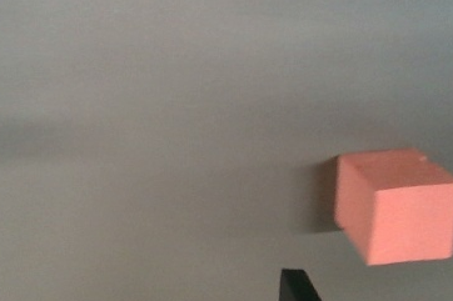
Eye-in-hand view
Looking at the image, is the small matte orange foam cube @ (398, 200) situated on the gripper's left or right? Return JSON.

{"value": "right"}

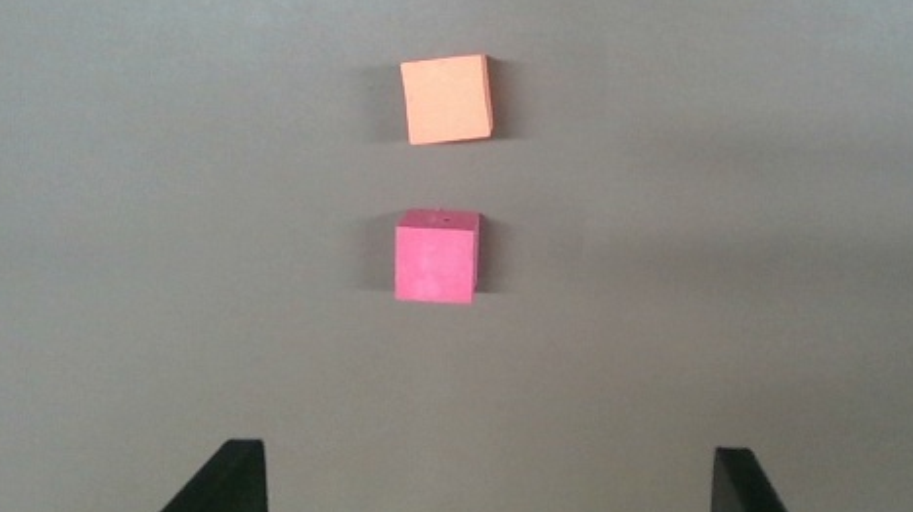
Looking at the image, is the red-pink cube @ (438, 243) situated on the gripper's left or right? Return JSON.

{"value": "left"}

